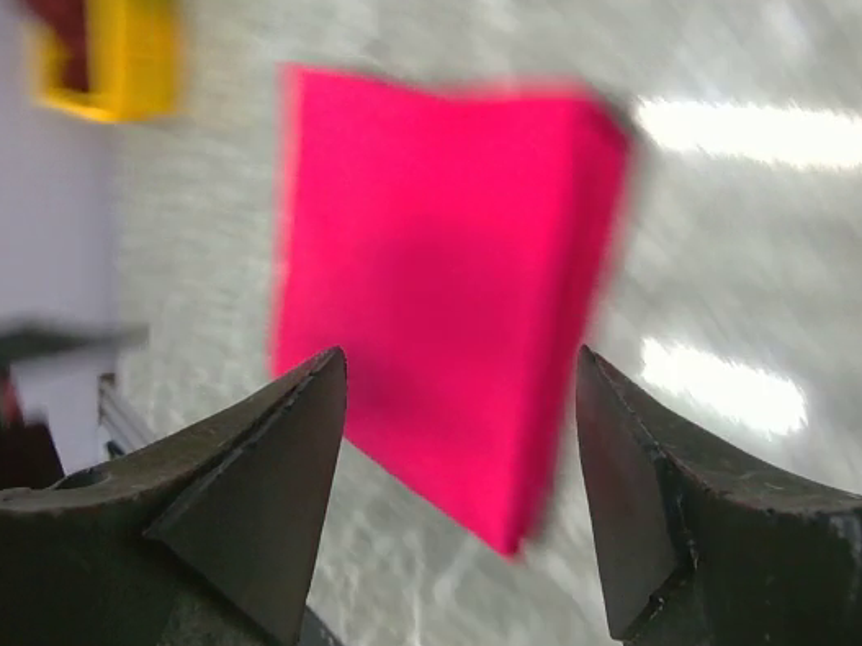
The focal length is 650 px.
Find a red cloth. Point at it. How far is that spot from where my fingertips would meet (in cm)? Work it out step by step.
Where the fingertips would meet: pixel (458, 367), depth ≈ 14.9 cm
Red cloth: pixel (452, 226), depth ≈ 32.3 cm
Ahead = object depth - fingertip depth = 32.3 - 14.9 = 17.4 cm
Right of the fingertips ≈ -0.9 cm
Down from the fingertips ≈ -4.9 cm
Total distance = sqrt(ahead^2 + right^2 + down^2) = sqrt(17.4^2 + (-0.9)^2 + (-4.9)^2) = 18.1 cm
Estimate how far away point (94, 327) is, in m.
0.82
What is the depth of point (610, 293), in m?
0.29
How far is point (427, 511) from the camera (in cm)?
39.4
